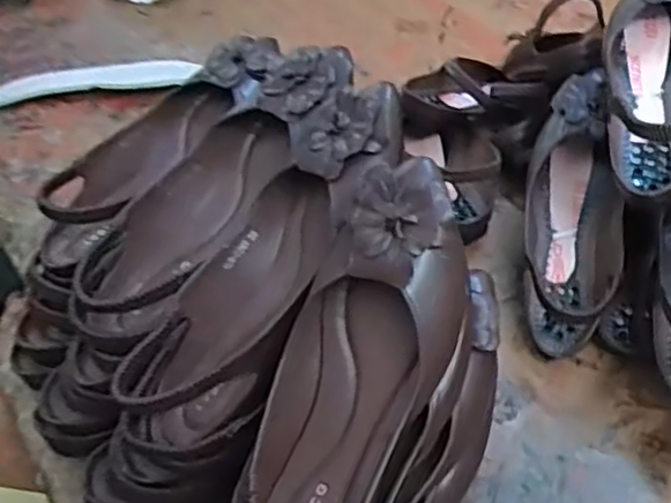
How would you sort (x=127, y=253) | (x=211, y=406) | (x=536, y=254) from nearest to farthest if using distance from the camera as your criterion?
1. (x=211, y=406)
2. (x=127, y=253)
3. (x=536, y=254)

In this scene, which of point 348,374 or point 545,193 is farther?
point 545,193

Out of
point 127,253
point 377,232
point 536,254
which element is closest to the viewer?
point 377,232

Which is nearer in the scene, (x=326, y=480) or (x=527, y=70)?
(x=326, y=480)

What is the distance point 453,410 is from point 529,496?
137 millimetres

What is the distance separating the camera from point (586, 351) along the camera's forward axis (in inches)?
24.14

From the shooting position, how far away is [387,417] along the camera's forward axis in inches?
17.11

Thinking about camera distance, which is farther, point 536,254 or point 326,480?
point 536,254

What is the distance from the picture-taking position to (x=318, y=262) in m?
0.53

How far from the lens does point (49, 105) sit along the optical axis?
1.00 metres

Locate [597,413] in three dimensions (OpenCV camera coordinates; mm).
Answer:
(207, 130, 572)

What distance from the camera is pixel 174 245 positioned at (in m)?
0.58

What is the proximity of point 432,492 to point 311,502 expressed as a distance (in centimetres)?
8.1

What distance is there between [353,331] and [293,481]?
0.09m

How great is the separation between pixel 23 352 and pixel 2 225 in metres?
0.26

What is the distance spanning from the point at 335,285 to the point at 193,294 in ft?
0.35

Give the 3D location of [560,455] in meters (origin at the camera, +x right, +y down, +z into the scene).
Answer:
(0.172, 0.156, 0.559)

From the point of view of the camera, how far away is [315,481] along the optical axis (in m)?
0.45

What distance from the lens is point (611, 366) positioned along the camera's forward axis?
0.60m

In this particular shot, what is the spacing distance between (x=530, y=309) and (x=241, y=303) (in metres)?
0.24

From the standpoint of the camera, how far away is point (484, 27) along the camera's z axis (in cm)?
105.2

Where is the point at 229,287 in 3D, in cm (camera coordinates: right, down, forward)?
(-6.5, 2.2, 52.2)

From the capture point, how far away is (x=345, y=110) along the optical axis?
48.4 cm
